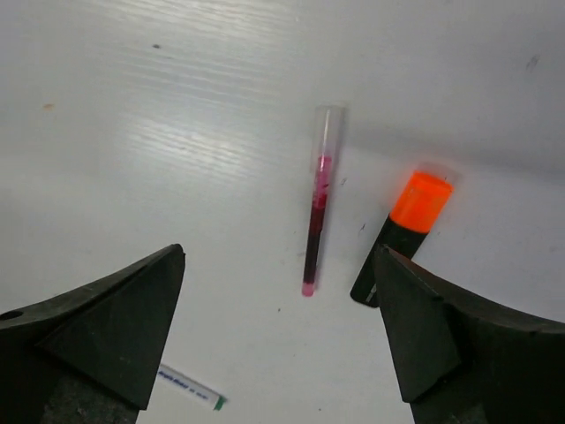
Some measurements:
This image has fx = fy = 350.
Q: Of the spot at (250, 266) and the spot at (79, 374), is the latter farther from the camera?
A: no
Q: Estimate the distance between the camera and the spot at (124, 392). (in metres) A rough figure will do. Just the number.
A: 0.10
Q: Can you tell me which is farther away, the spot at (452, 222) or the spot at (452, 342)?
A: spot at (452, 222)
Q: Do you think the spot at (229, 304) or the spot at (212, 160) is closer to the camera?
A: spot at (212, 160)
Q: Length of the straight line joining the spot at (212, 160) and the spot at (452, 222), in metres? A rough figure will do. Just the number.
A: 0.17
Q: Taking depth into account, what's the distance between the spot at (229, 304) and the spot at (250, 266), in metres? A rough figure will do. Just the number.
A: 0.05
